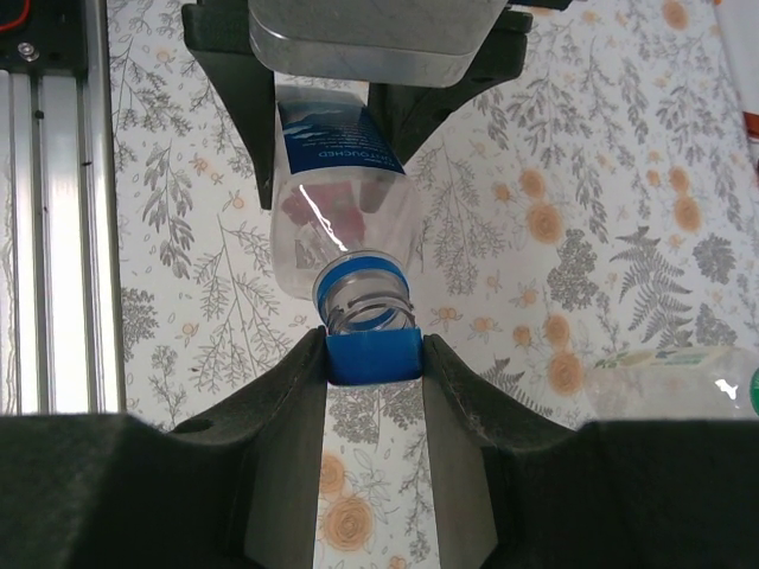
### Please work out how wide the bottle at pixel <346, 218> is.
Maybe 5.2 centimeters.

### Please work out how wide the small blue cap at pixel <377, 356> is.
Maybe 1.5 centimeters.

### How much distance separates the camera from the small blue cap at pixel <377, 356>?
About 13.2 centimeters from the camera.

### Could you estimate how far the bottle at pixel <346, 218> is from the camera?
15.3 centimeters from the camera.

